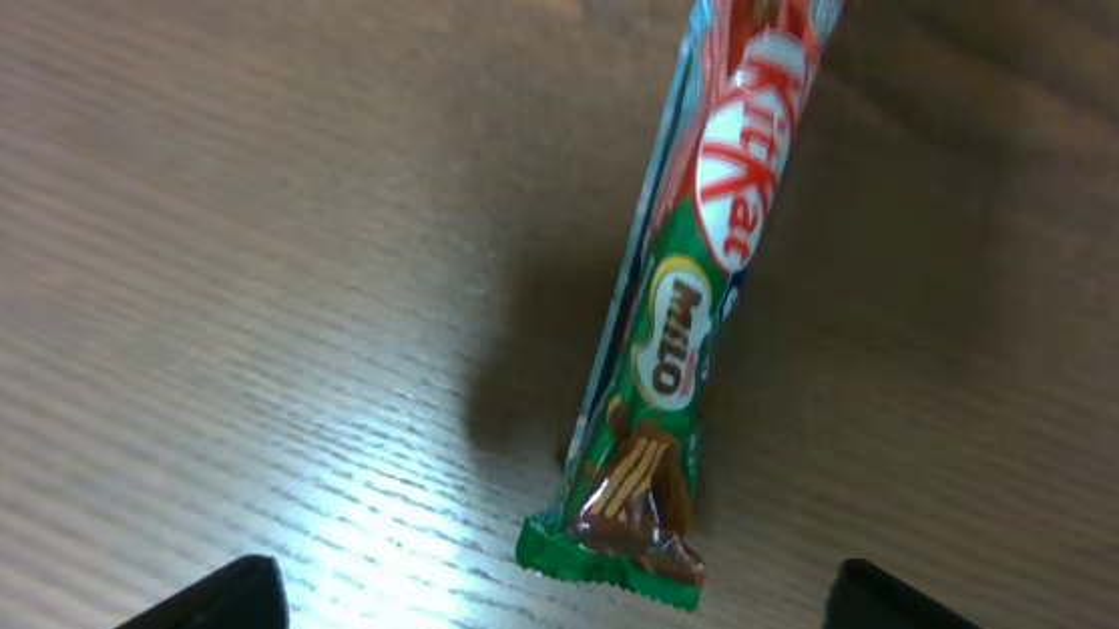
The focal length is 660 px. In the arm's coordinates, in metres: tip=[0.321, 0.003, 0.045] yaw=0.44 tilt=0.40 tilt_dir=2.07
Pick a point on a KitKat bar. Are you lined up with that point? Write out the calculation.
KitKat bar: at (609, 533)
Spot straight below the gripper: (549, 524)
Error right in the picture ~ 0.011 m
Error up in the picture ~ 0.000 m
Picture right, in the arm's axes = (cos(yaw), sin(yaw)) = (cos(0.44), sin(0.44)) = (0.905, 0.426)
Picture up, in the arm's axes = (-sin(yaw), cos(yaw)) = (-0.426, 0.905)
Move = error right * picture right + error up * picture up = 0.011 * (0.905, 0.426) + 0.000 * (-0.426, 0.905) = (0.010, 0.005) m
Goal = tip + move = (0.321, 0.003) + (0.010, 0.005) = (0.331, 0.008) m
Length of the move = sqrt(0.010**2 + 0.005**2) = 0.011 m
Lined up (within 0.02 m)? 0.011 < 0.02, so yes
